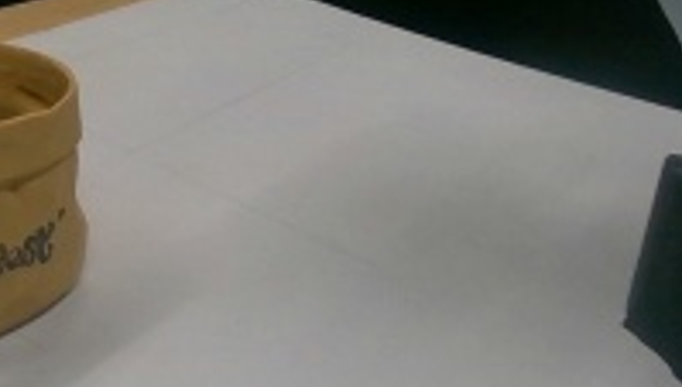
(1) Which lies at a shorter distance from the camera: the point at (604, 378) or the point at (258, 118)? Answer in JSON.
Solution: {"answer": "point at (604, 378)"}
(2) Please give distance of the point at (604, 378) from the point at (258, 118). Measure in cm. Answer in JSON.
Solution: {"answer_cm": 21.7}
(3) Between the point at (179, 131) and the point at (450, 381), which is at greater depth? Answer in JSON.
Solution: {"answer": "point at (179, 131)"}
